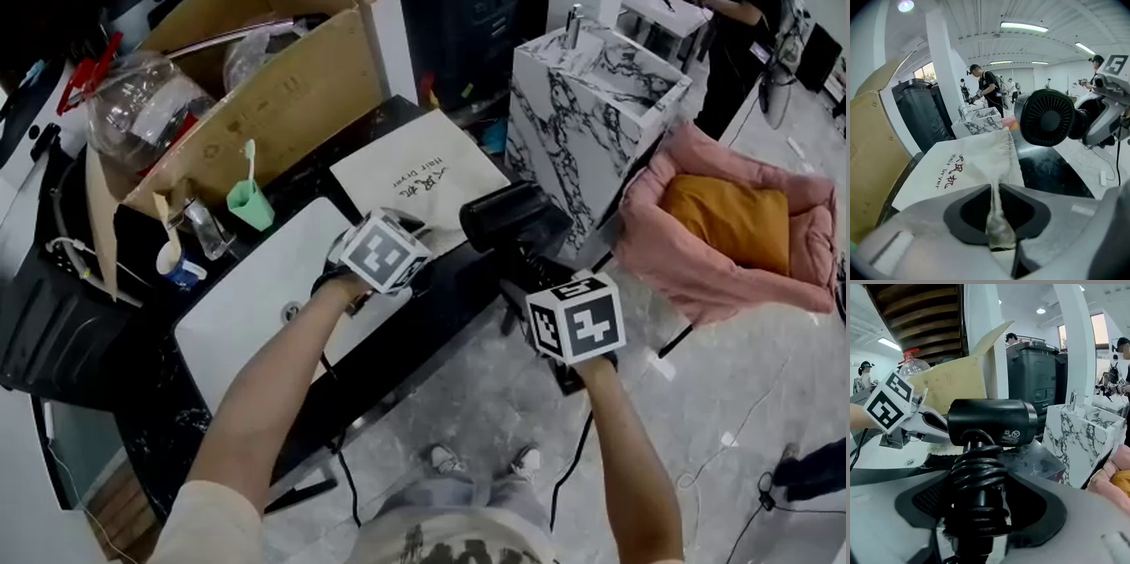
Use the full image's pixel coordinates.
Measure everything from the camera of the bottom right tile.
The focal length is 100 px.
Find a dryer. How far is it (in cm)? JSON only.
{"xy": [991, 421], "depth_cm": 12.3}
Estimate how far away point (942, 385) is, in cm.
48.4
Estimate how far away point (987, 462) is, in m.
0.096
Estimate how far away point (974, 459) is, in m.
0.097
